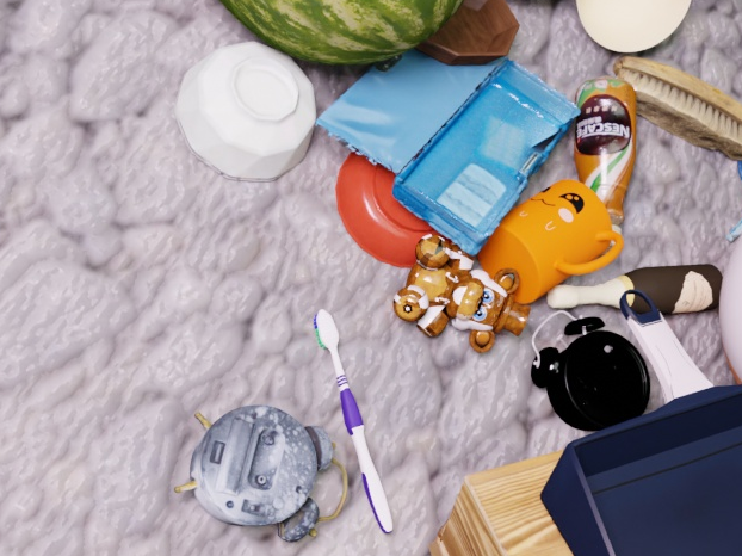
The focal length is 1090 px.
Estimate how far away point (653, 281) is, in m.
0.998
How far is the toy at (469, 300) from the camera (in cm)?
92.9
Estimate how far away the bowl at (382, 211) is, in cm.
94.7
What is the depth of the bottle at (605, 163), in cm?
103.8
